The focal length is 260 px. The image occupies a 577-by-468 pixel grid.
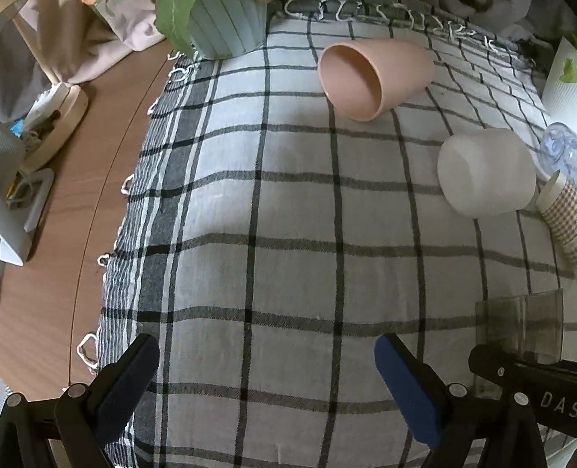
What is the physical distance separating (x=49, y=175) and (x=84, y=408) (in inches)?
14.27

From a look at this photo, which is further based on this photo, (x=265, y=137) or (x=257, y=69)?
(x=257, y=69)

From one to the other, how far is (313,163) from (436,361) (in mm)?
174

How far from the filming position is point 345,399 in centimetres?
14.1

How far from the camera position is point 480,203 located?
0.471 ft

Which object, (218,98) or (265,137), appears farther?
(218,98)

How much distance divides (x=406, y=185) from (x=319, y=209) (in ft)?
0.246

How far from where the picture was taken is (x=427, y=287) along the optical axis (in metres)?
0.164

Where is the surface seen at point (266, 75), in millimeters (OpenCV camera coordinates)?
(-21, -179, 256)

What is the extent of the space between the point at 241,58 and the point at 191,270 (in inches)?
10.61

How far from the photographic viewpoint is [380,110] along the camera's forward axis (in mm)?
186

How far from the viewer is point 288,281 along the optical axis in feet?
0.567

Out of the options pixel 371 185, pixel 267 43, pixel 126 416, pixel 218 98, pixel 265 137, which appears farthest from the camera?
pixel 267 43

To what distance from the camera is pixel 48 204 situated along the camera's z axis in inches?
9.25

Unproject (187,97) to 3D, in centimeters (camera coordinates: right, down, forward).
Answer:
(-10.9, -15.7, 25.3)

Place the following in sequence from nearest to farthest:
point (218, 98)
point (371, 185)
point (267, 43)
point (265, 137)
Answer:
point (371, 185) < point (265, 137) < point (218, 98) < point (267, 43)

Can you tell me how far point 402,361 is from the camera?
0.080 m

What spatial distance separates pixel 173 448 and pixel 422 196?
0.274 metres

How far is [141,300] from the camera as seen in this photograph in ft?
0.572

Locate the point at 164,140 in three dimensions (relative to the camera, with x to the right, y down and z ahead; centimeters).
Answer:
(-12.1, -9.7, 23.1)

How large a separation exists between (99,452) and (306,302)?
146 millimetres

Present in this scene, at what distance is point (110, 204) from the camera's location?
0.218 m

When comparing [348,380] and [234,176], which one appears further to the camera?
[234,176]
